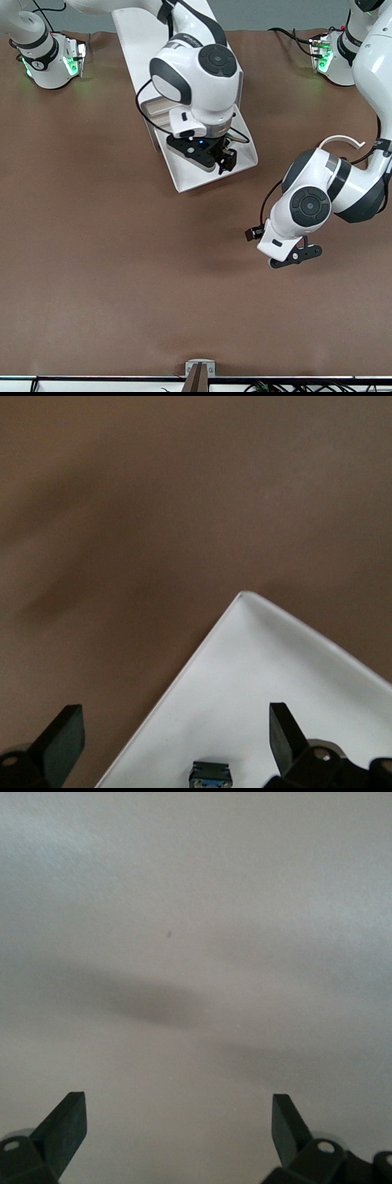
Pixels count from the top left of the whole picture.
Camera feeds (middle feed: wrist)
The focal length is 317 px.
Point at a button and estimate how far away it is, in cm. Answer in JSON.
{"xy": [209, 776], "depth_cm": 27.4}
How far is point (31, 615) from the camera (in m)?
0.36
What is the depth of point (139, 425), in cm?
35.7
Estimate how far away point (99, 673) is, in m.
0.36
